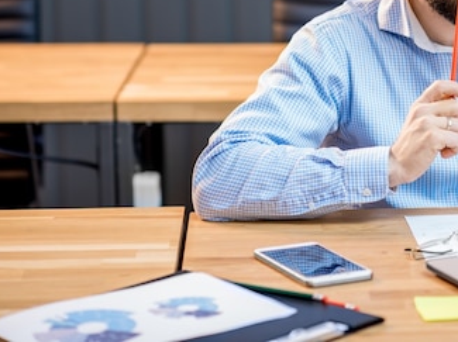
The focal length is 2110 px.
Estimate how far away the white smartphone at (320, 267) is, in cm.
247.6
